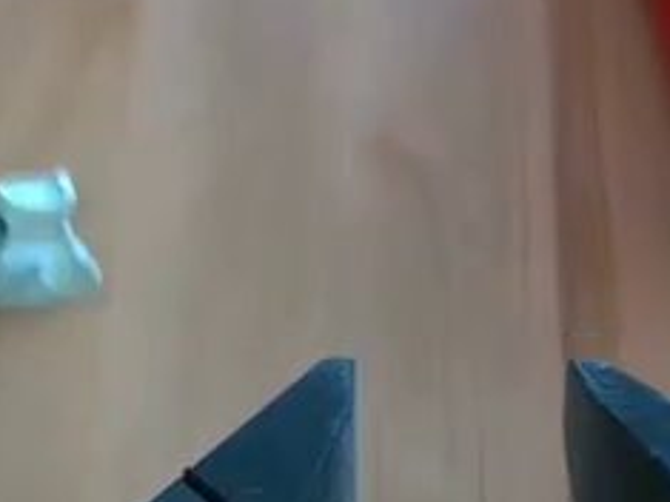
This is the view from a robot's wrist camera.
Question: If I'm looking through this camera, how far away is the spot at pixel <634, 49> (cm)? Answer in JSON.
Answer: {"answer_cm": 19.9}

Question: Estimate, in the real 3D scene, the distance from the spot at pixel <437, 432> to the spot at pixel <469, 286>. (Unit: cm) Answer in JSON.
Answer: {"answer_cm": 2.9}

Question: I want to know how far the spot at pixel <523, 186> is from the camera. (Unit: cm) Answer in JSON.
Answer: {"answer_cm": 18.8}

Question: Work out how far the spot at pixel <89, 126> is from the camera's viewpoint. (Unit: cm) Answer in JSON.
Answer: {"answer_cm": 18.9}

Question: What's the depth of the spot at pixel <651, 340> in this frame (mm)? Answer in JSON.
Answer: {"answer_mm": 178}

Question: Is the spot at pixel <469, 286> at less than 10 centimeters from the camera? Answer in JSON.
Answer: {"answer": false}

